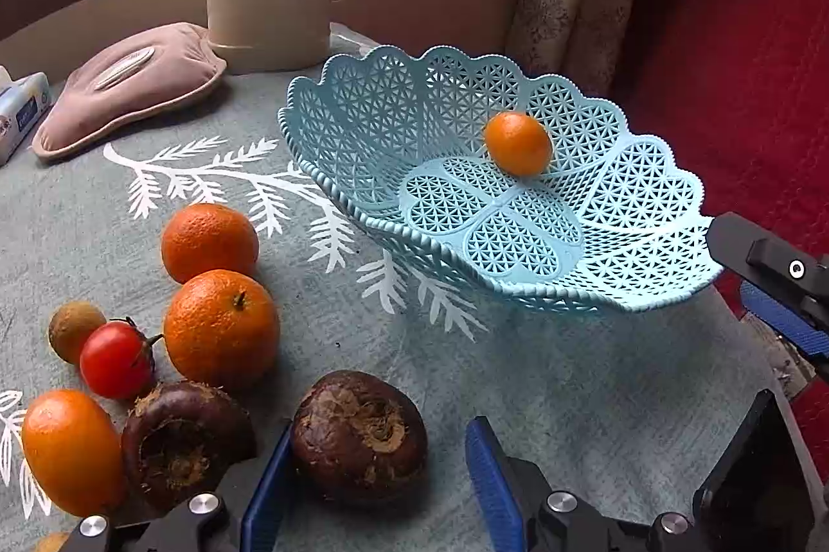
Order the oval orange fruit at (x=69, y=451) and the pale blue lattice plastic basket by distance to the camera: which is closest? the oval orange fruit
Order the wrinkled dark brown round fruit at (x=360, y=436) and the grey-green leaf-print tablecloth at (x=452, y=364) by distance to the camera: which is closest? the wrinkled dark brown round fruit
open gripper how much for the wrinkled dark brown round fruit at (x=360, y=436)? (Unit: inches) 1.5 inches
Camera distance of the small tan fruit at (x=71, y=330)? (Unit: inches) 4.5 inches
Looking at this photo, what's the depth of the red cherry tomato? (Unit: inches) 4.4 inches
